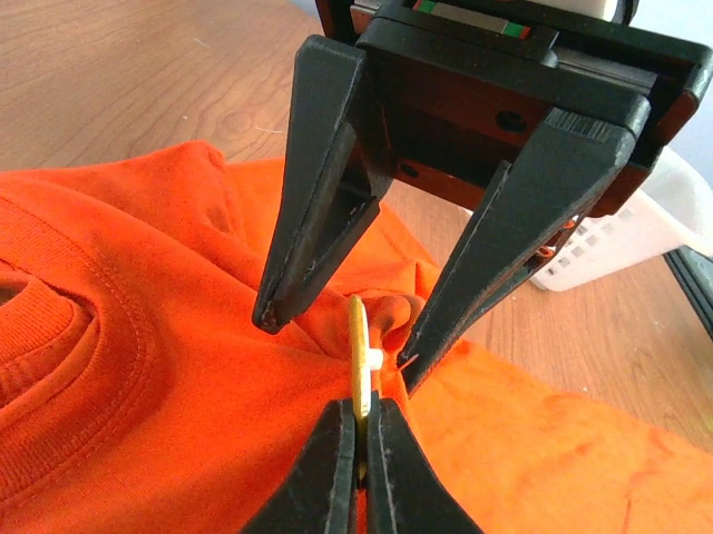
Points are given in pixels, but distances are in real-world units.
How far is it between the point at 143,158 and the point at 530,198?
0.576 feet

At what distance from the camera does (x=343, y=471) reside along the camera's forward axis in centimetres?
6.5

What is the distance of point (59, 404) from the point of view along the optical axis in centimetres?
13.2

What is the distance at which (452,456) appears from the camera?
7.65 inches

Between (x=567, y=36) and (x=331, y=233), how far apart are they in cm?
8.1

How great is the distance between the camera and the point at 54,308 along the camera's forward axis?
0.475 feet

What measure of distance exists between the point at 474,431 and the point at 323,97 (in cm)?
17.1

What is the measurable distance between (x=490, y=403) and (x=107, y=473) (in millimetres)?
174

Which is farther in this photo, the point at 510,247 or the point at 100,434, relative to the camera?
the point at 100,434

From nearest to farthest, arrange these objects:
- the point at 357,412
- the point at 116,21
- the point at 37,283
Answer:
the point at 357,412 < the point at 37,283 < the point at 116,21

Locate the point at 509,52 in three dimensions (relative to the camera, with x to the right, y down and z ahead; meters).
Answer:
(0.035, -0.048, 0.097)

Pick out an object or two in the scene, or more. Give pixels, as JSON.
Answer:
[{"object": "brooch", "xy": [357, 346]}]

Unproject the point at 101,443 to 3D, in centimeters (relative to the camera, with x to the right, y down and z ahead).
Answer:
(-7.8, 5.5, 13.5)

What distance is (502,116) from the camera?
10.7 cm

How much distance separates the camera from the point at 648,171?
107 millimetres

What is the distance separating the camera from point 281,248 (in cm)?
11.3

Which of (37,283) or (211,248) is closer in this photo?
(37,283)

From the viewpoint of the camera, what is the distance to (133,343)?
0.154 meters
